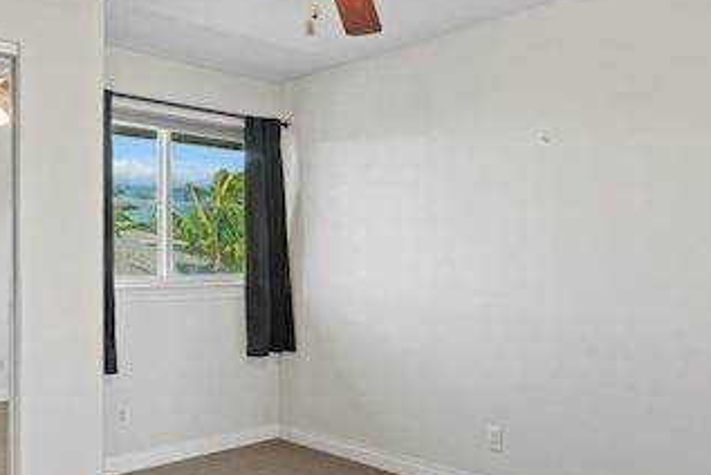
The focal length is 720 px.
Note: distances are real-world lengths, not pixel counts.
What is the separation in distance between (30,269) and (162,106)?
163cm

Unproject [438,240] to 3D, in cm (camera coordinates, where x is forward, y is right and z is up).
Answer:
(393, 45, -2)

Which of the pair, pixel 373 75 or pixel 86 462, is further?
pixel 373 75

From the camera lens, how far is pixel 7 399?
2933 mm

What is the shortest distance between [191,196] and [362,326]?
1.38m

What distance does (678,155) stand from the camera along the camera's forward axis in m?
3.04

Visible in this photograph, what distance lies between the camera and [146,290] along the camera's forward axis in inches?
168

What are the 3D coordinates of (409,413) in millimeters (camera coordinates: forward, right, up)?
(4047, 301, -1001)

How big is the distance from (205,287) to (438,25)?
213cm

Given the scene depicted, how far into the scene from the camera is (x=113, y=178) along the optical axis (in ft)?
13.3

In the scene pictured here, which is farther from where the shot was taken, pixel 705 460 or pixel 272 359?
pixel 272 359

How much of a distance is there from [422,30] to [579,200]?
123cm

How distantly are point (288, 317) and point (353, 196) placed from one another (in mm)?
945

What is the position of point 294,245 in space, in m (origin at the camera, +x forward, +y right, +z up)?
(4.77, -0.41, -0.06)

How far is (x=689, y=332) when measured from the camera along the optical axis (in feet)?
9.77

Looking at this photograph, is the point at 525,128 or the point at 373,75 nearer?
the point at 525,128

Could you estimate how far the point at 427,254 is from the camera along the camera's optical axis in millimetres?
3989

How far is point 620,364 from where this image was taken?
125 inches

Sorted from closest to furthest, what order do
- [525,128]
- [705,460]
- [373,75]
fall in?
[705,460] < [525,128] < [373,75]

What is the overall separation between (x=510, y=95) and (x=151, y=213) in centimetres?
223

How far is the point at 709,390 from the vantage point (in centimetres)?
291

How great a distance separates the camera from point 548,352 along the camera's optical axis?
3.44 m

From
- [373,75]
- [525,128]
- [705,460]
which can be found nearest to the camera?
[705,460]
